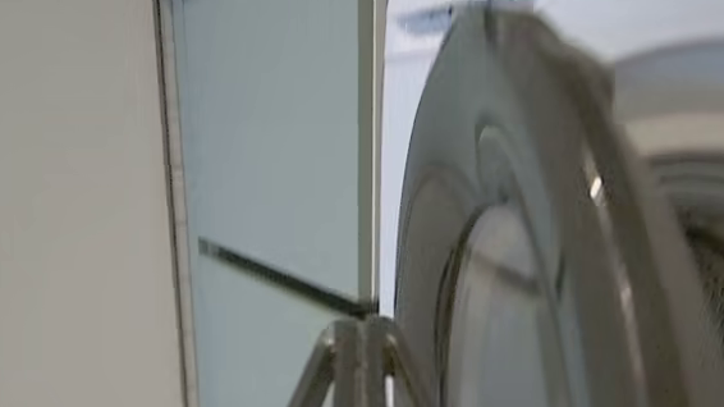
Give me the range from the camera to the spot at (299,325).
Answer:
about 0.818 m
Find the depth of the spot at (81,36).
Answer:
about 1.086 m
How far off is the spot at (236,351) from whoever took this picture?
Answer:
about 1.020 m
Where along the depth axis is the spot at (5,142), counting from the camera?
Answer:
about 1.044 m
